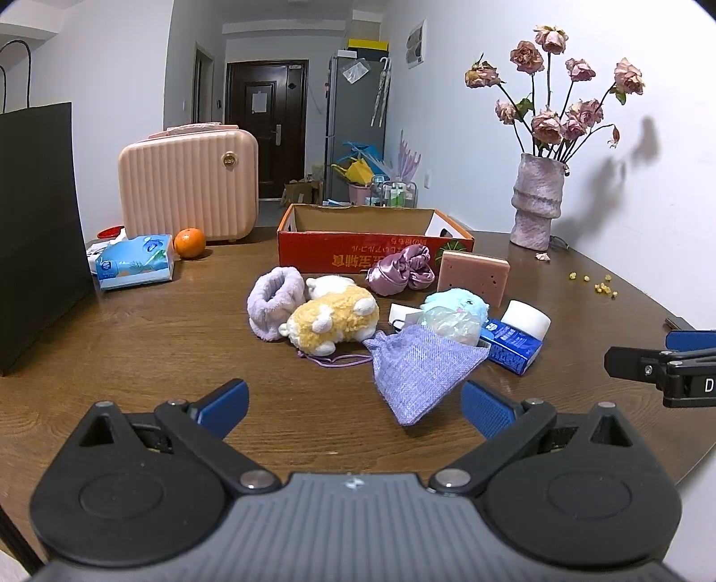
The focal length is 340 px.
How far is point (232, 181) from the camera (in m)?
0.605
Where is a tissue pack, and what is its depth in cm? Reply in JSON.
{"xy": [134, 262], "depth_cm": 45.2}
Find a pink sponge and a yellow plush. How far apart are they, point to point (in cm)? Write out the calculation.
Pink sponge: pixel (475, 278), depth ≈ 46.5 cm
Yellow plush: pixel (334, 318), depth ≈ 34.7 cm
Offset across the image ≈ 20.2 cm
Depth offset = 46.5 - 34.7 = 11.8 cm
Straight-line distance = sqrt(offset across the image^2 + depth offset^2) = sqrt(20.2^2 + 11.8^2) = 23.4 cm
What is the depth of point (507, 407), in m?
0.103
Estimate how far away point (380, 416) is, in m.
0.284
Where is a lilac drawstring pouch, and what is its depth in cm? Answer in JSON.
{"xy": [423, 370], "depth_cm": 27.5}
